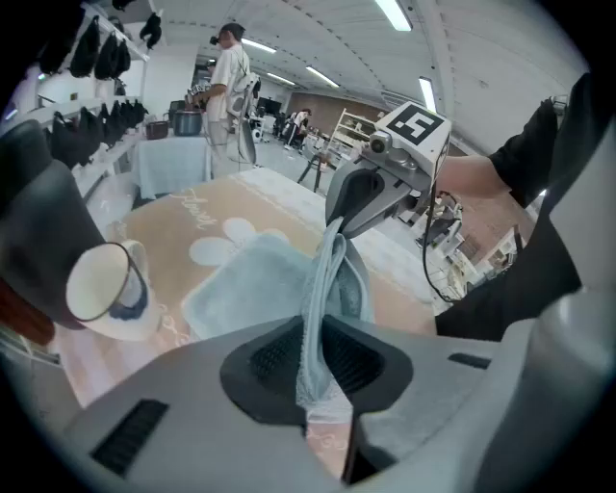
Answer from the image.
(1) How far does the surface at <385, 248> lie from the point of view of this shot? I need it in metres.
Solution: 0.418
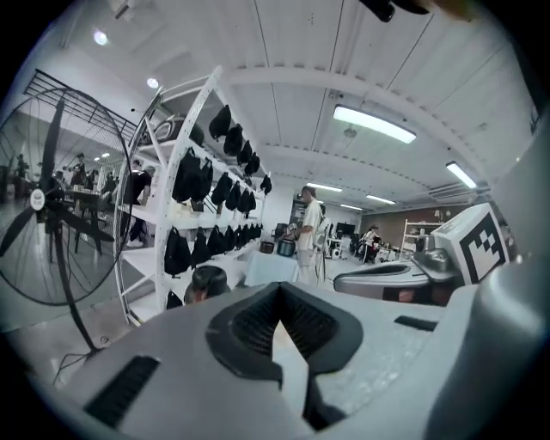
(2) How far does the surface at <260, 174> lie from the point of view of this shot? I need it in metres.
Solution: 2.153
